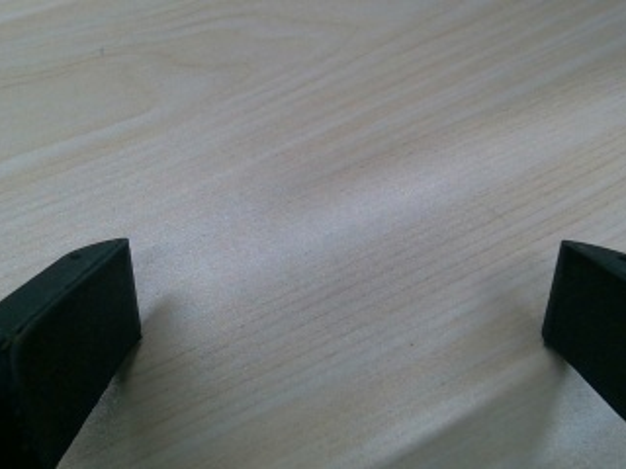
Operator: Report the depth value at the surface at (400,444). Answer in a sentence.
Robot: It's roughly 3.5 inches from the lens.
Operator: Estimate the camera's range to the surface at (390,71). Answer in a sentence.
Robot: The surface at (390,71) sits about 5.4 inches away.
Operator: In this picture, how far from the camera is the surface at (429,114)? Tell me briefly.
Robot: Roughly 5.1 inches from the viewpoint.
Operator: What's the depth of the surface at (478,188) in this frame? Answer in a sentence.
Robot: The surface at (478,188) sits about 4.7 inches away.
Operator: how far away is the surface at (312,124) from the camera in this shot
Answer in a sentence.
Robot: It's 5.0 inches away.
